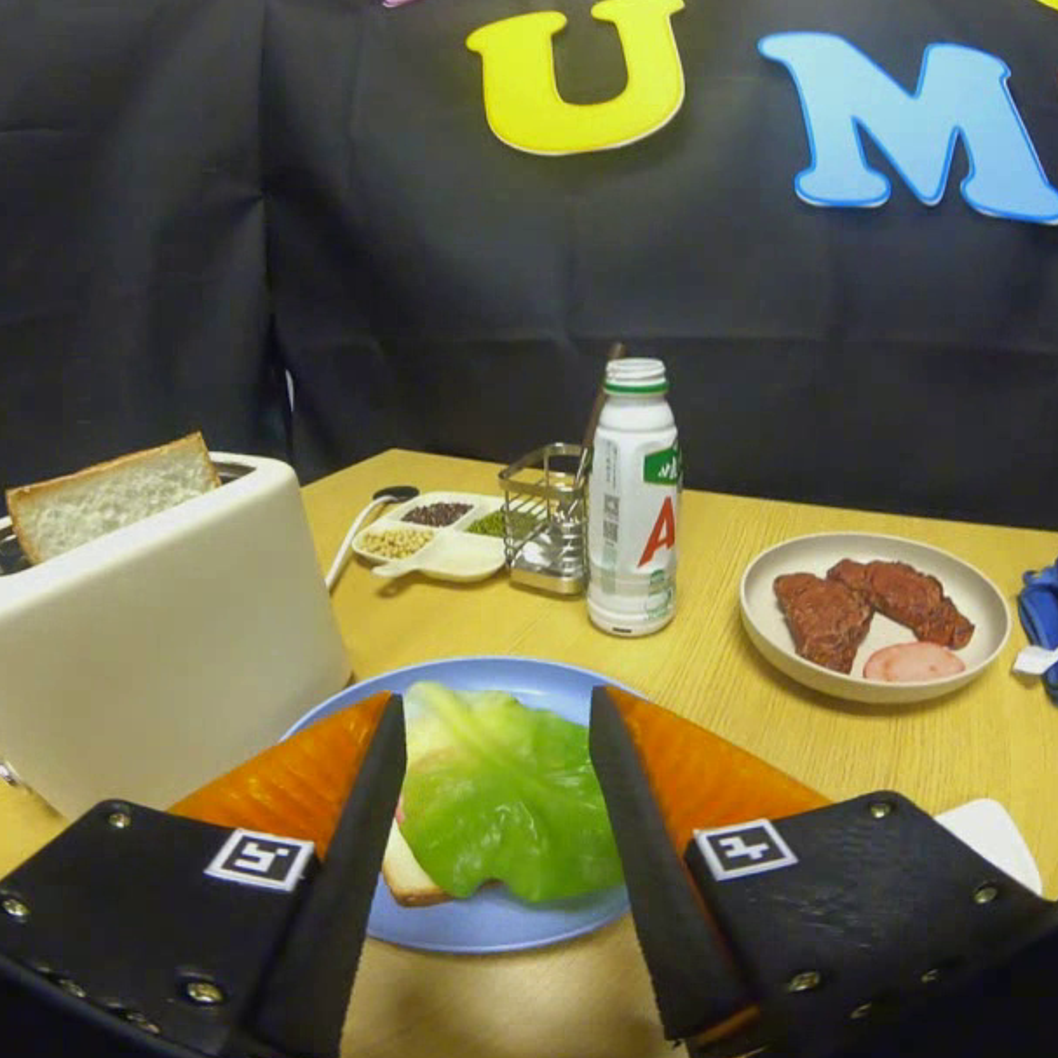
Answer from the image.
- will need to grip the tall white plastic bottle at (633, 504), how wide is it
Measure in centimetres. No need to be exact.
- Width-wise, the tall white plastic bottle at (633, 504) comes in at 6 centimetres.
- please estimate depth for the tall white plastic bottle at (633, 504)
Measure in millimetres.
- Measured from the camera, the tall white plastic bottle at (633, 504) is 347 millimetres away.
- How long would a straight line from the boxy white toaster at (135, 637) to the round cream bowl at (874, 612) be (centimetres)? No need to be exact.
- In the real scene, the boxy white toaster at (135, 637) and the round cream bowl at (874, 612) are separated by 44 centimetres, point to point.
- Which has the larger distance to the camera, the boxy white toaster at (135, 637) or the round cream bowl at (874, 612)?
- From the camera's viewpoint, the farther of the boxy white toaster at (135, 637) and the round cream bowl at (874, 612) is the round cream bowl.
